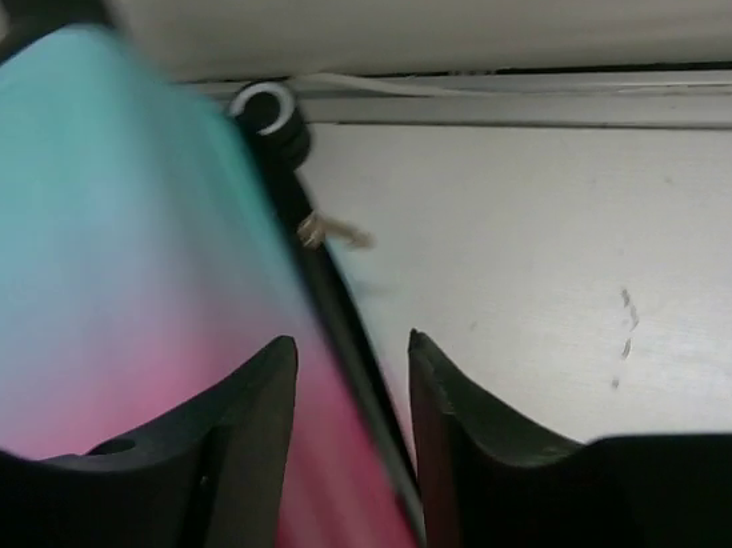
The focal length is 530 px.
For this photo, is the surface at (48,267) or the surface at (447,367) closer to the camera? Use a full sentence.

The surface at (48,267) and the surface at (447,367) differ in depth, and the closer of them is the surface at (447,367).

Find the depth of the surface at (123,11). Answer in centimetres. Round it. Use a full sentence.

Relative to the camera, the surface at (123,11) sits at a depth of 41 cm.

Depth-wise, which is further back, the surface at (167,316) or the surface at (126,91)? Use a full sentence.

Out of the surface at (167,316) and the surface at (126,91), the one further from the camera is the surface at (126,91).

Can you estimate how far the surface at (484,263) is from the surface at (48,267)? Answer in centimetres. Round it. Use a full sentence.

The estimated distance from the surface at (484,263) to the surface at (48,267) is 26 cm.

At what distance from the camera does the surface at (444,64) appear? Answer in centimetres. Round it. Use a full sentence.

In this image, the depth of the surface at (444,64) is roughly 43 cm.

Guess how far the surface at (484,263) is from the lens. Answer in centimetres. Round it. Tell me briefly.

The surface at (484,263) is at a depth of 35 cm.

